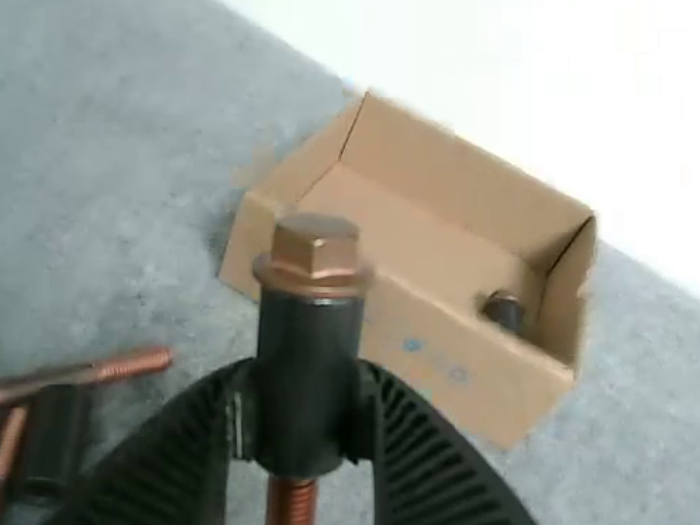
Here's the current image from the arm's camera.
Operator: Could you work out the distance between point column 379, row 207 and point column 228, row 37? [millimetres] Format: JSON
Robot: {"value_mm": 206}
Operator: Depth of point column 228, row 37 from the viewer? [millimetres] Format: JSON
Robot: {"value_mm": 481}
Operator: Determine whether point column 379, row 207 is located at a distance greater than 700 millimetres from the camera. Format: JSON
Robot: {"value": false}
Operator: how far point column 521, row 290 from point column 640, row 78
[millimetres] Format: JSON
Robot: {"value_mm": 157}
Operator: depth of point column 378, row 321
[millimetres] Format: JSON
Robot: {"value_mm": 263}
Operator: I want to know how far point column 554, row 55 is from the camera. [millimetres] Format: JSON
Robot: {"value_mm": 416}
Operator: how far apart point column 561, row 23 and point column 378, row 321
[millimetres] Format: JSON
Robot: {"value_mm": 258}
